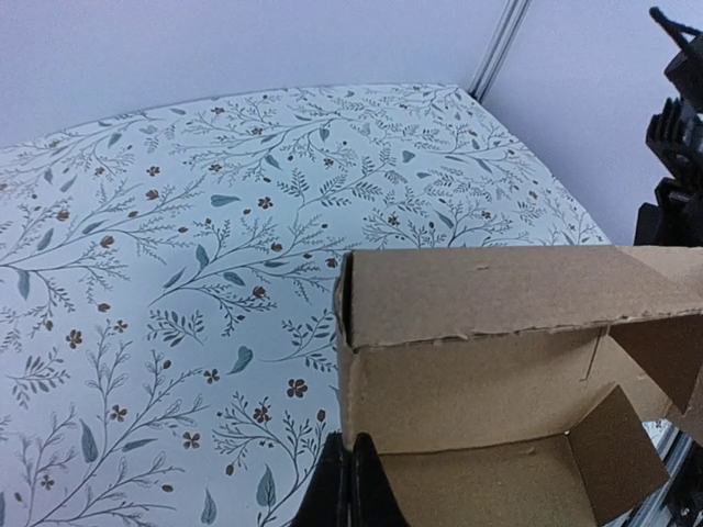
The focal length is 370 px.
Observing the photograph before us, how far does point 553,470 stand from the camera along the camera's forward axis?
13.9 centimetres

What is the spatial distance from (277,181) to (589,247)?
13.72 inches

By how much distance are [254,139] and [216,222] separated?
144mm

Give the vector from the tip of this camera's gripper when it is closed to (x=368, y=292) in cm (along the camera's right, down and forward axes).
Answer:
(0.5, -4.4, 0.4)

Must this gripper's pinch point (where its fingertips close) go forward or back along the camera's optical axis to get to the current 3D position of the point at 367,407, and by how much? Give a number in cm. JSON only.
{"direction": "forward", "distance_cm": 5.1}

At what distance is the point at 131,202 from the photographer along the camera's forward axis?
352 millimetres

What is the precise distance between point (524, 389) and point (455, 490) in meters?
0.054

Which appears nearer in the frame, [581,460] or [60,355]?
[581,460]

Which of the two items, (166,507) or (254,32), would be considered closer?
(166,507)

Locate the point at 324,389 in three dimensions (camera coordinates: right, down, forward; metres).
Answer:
(-0.019, 0.105, 0.288)

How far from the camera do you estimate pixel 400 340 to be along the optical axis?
0.242ft

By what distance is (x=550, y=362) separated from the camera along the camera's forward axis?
0.137 metres

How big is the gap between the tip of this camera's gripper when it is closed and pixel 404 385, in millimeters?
52

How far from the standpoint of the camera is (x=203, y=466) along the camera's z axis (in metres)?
0.230

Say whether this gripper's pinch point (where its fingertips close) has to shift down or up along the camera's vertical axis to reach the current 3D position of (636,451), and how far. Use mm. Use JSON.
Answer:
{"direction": "down", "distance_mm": 33}

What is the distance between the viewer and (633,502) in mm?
105

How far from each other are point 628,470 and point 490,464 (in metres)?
0.067

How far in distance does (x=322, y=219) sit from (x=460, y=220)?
17.3 centimetres

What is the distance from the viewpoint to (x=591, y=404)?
147 millimetres

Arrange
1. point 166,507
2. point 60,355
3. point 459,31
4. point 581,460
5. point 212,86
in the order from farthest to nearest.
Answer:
point 459,31 → point 212,86 → point 60,355 → point 166,507 → point 581,460

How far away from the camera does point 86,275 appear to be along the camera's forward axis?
292mm

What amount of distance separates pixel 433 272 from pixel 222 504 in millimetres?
233

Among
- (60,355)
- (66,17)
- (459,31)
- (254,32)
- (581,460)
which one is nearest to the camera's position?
(581,460)

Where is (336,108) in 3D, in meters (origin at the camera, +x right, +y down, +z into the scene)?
(-0.018, -0.225, 0.535)

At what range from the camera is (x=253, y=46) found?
462mm

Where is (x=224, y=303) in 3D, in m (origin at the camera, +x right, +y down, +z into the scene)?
(-0.108, 0.040, 0.313)

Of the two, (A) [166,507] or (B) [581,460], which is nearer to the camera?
(B) [581,460]
